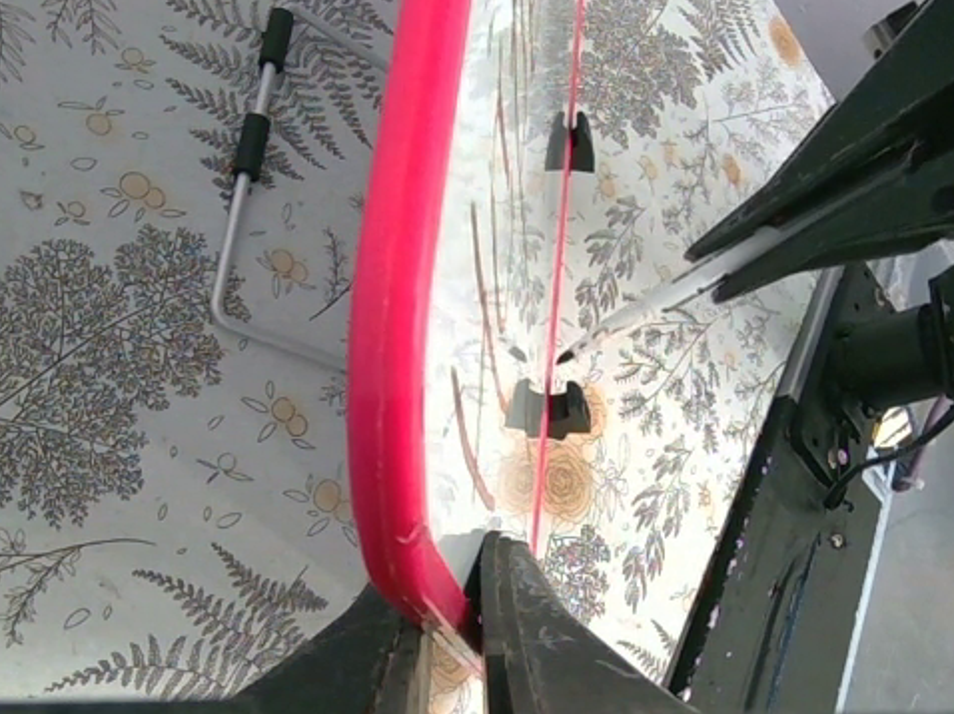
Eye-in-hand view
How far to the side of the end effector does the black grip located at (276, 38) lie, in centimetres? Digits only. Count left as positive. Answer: 8.1
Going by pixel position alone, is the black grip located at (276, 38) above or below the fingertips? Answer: above
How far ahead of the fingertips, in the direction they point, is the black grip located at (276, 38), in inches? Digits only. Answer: 10.8
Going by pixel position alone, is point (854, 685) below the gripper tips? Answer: yes
